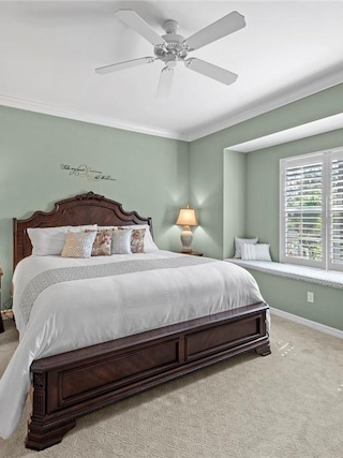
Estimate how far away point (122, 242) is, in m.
3.77
